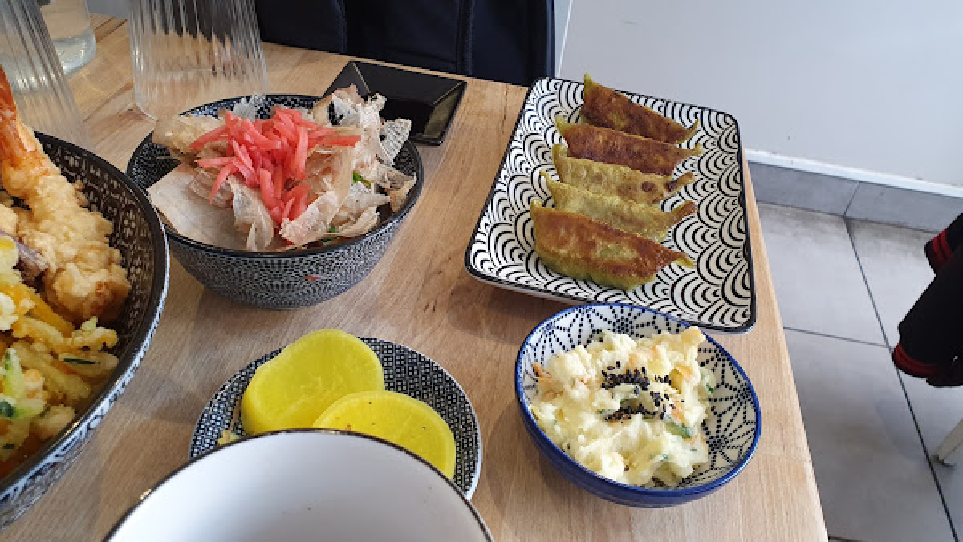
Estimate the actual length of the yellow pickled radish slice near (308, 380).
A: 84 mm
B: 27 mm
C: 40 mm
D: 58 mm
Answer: D: 58 mm
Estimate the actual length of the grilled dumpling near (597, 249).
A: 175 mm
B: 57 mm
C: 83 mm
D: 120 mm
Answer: C: 83 mm
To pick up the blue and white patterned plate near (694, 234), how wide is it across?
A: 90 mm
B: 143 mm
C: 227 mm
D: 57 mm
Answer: B: 143 mm
